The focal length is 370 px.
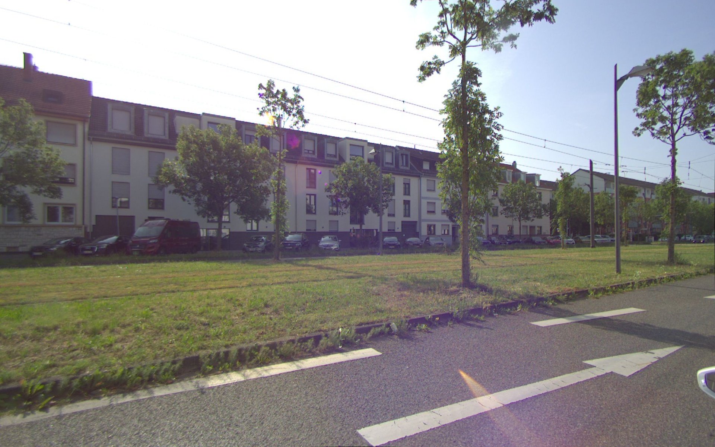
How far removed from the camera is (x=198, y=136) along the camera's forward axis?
80.9 ft

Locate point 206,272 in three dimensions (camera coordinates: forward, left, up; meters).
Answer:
(10.85, 4.55, -1.33)

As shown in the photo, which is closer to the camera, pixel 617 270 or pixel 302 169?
pixel 617 270

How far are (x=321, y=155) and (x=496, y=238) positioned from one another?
22444 millimetres

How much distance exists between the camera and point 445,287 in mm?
7693

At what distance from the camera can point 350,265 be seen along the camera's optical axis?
12.8 metres

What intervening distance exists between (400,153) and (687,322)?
46.1 meters

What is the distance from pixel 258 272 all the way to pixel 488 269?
22.6ft

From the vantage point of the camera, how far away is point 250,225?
1488 inches

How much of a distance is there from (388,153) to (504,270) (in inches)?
1548

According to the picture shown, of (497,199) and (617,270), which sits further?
(497,199)

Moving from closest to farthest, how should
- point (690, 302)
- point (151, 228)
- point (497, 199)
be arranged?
point (690, 302) < point (151, 228) < point (497, 199)

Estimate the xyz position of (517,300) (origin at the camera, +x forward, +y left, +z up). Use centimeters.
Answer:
(688, -295, -133)

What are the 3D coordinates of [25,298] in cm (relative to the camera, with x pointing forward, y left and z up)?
(680, 620, -129)

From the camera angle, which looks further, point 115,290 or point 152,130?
point 152,130

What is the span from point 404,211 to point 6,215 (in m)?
39.7

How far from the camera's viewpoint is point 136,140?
31.6 m

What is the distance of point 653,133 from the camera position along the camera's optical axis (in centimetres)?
1563

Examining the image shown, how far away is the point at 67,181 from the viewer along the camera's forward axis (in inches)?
1157

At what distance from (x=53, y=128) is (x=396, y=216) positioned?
116 feet

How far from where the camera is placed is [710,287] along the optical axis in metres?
9.07

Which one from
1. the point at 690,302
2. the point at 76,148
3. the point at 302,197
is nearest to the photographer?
the point at 690,302

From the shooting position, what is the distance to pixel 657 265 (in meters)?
12.3
